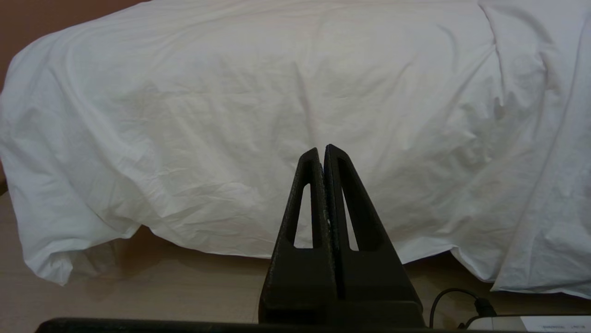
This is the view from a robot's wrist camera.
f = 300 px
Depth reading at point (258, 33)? 54.7 centimeters
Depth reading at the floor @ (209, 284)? 82.9 centimeters
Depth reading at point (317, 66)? 49.9 centimeters
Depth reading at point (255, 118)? 51.9 centimeters
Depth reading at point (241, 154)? 53.1 centimeters
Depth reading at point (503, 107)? 45.3 centimeters
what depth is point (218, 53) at 53.0 centimeters
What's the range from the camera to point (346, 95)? 49.4 centimeters
